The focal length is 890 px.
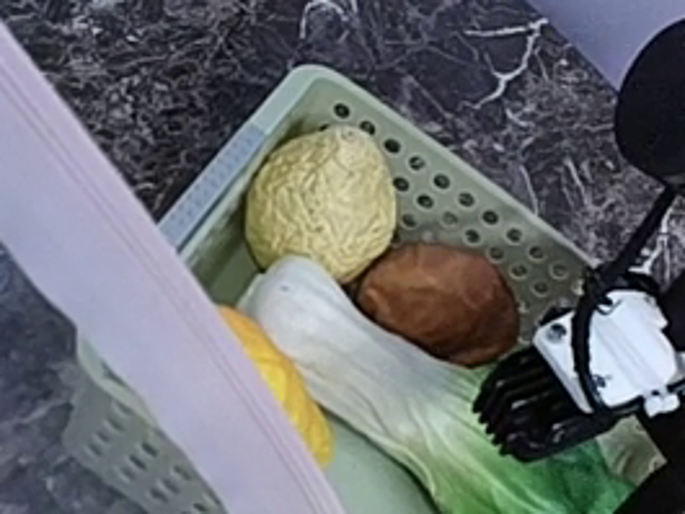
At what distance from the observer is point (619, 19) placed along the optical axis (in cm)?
76.7

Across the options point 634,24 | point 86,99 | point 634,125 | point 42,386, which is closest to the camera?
point 634,125

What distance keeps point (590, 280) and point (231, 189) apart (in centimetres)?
15.8

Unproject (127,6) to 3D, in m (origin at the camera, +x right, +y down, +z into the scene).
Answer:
(-0.126, -0.151, 0.508)

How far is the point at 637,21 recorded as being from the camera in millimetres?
756

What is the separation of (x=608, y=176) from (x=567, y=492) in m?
0.33

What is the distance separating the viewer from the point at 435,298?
1.349ft

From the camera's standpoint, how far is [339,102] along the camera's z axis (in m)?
0.42

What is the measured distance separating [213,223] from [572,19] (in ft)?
1.75

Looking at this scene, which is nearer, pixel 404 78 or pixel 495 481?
pixel 495 481

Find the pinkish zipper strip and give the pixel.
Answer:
[34, 197]

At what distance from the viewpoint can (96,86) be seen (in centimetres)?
46.0

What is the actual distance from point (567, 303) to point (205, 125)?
216mm

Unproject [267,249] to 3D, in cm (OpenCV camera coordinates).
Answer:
(-3.4, -0.4, 40.1)

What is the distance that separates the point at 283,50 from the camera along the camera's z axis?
0.55m

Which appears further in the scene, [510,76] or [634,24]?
[634,24]

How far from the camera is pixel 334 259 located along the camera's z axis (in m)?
0.40

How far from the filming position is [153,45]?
498 millimetres
